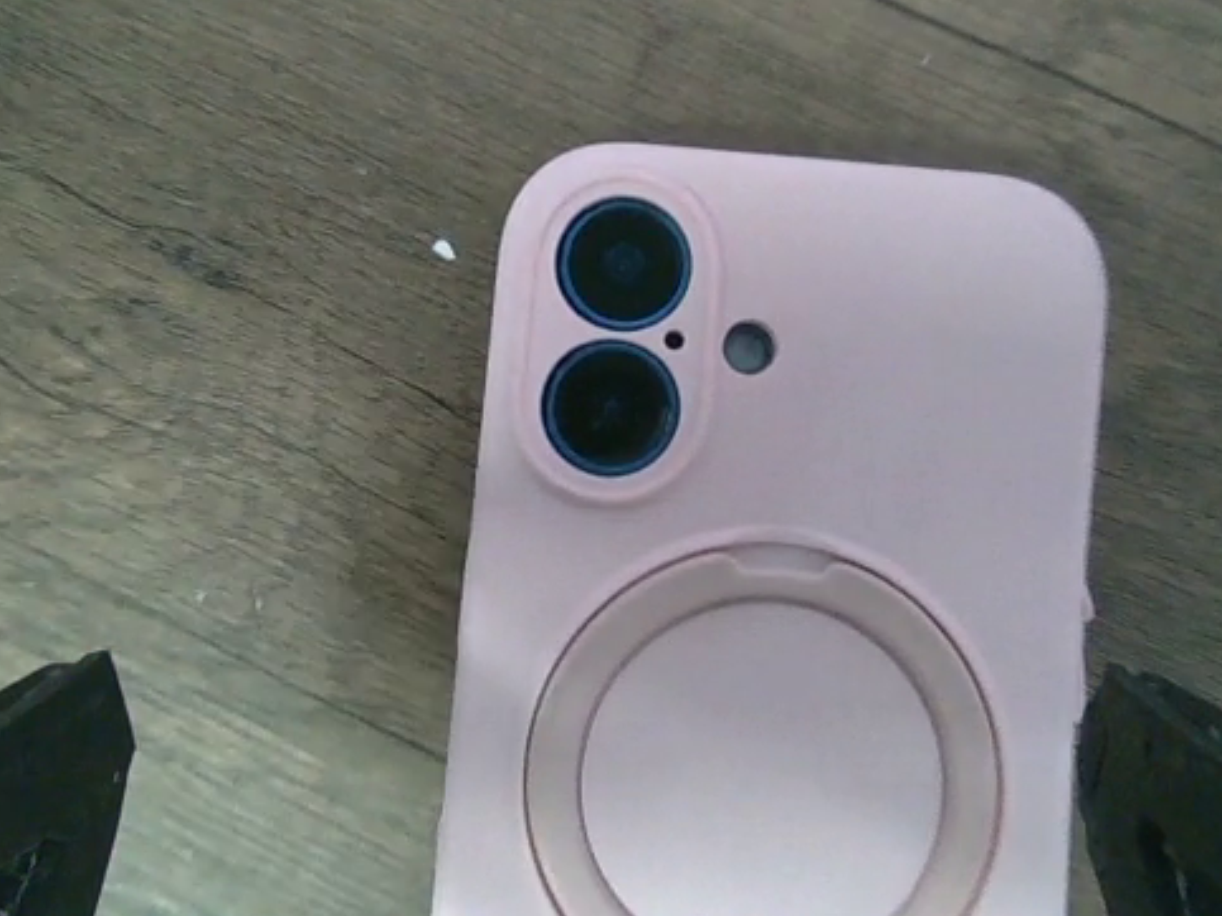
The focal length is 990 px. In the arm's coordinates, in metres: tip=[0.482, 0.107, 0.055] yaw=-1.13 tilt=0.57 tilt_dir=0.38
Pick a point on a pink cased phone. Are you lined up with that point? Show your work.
Pink cased phone: pixel (772, 666)
Where the gripper would land: (610, 690)
Offset right in the picture: about 0.019 m
Offset up in the picture: about 0.002 m
Picture right, in the arm's axes = (cos(yaw), sin(yaw)) = (cos(-1.13), sin(-1.13)) = (0.427, -0.904)
Picture up, in the arm's axes = (-sin(yaw), cos(yaw)) = (0.904, 0.427)
Move = offset right * picture right + offset up * picture up = 0.019 * (0.427, -0.904) + 0.002 * (0.904, 0.427) = (0.010, -0.016) m
Target = tip + move = (0.482, 0.107) + (0.010, -0.016) = (0.492, 0.091) m
Length of the move = sqrt(0.010^2 + (-0.016)^2) = 0.019 m
Lined up (within 0.02 m)? 0.019 < 0.02, so yes
